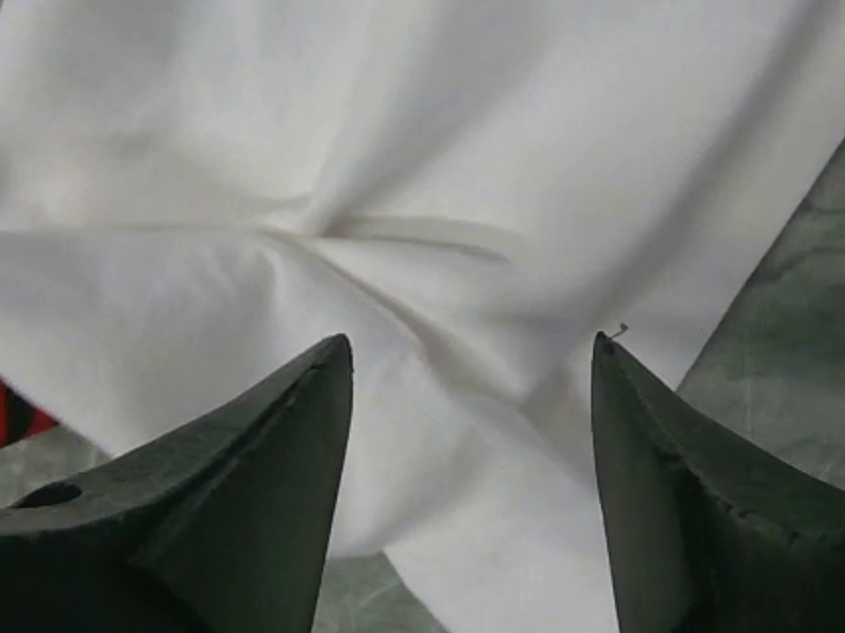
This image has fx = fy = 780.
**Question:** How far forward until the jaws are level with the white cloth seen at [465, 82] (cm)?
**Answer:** The along-axis distance from the fingertips to the white cloth works out to 7.5 centimeters.

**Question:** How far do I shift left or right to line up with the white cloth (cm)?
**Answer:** The arm's lateral step to align the jaws with the white cloth is 0.3 centimeters left.

